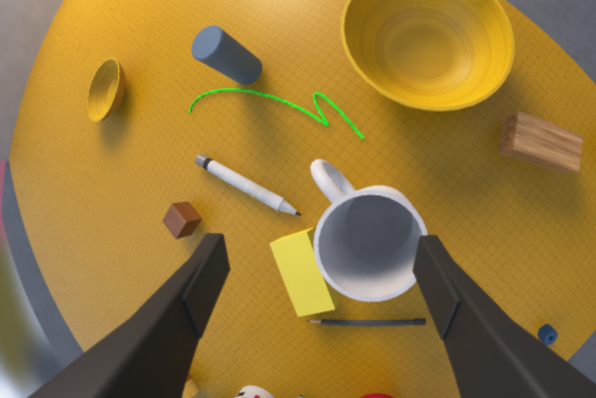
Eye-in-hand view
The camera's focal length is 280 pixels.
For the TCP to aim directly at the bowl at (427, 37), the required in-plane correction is 10.6 centimeters right and 11.7 centimeters up.
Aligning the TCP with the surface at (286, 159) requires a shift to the left.
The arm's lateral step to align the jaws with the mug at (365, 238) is 4.1 centimeters right.
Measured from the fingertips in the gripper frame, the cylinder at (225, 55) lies 8.7 centimeters left, 9.4 centimeters up and 16.3 centimeters forward.
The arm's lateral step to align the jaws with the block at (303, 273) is 1.8 centimeters left.
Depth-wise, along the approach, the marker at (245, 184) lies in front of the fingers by 17.6 centimeters.
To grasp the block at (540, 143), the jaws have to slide right.
